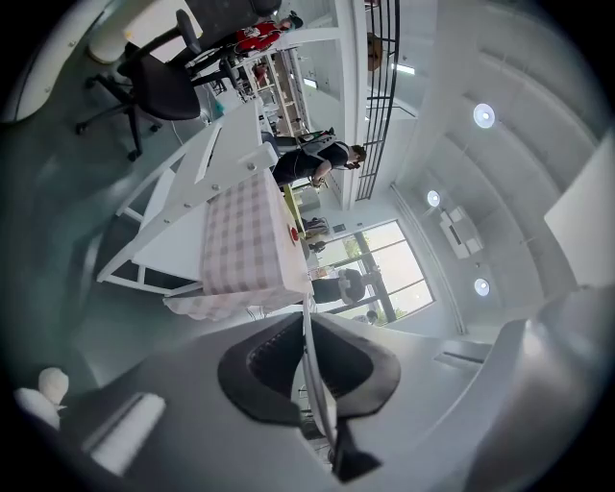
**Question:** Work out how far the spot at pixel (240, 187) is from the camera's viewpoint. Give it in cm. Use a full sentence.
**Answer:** Relative to the camera, the spot at pixel (240, 187) sits at a depth of 59.3 cm.

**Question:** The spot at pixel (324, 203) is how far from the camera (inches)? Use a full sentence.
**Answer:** The z-distance from the camera to the spot at pixel (324, 203) is 223.8 in.

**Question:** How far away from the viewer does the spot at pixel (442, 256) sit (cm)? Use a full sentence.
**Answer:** The distance from the camera to the spot at pixel (442, 256) is 389.3 cm.

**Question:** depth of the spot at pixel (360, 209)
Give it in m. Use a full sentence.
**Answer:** The z-distance from the camera to the spot at pixel (360, 209) is 5.395 m.

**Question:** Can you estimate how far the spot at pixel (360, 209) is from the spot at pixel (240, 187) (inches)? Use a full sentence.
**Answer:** Taking depth into account, the spot at pixel (240, 187) and the spot at pixel (360, 209) are 214.7 in apart.

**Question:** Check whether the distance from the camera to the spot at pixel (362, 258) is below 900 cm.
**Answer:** yep

